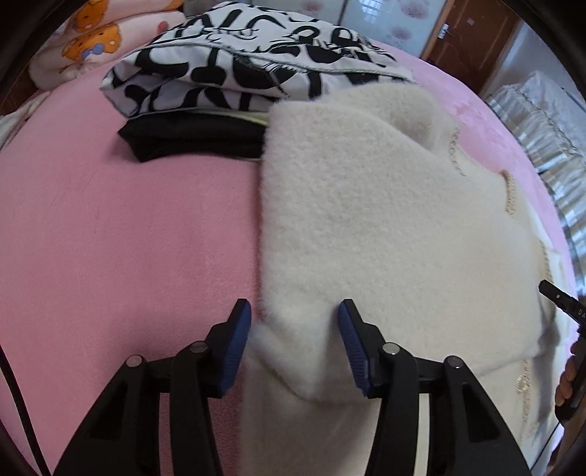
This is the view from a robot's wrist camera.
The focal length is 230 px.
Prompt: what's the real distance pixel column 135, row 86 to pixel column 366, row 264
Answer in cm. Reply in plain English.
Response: The distance is about 23.2 centimeters.

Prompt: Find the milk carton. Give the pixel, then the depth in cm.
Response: There isn't a milk carton in this view.

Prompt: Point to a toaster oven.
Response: I can't spot any toaster oven.

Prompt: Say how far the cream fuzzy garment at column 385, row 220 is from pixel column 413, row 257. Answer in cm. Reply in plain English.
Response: ~3.3 centimeters

